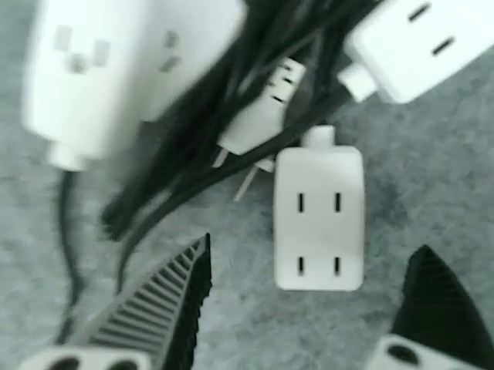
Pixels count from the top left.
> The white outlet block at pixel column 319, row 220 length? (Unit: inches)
2.3 inches
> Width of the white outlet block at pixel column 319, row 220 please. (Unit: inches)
1.2 inches
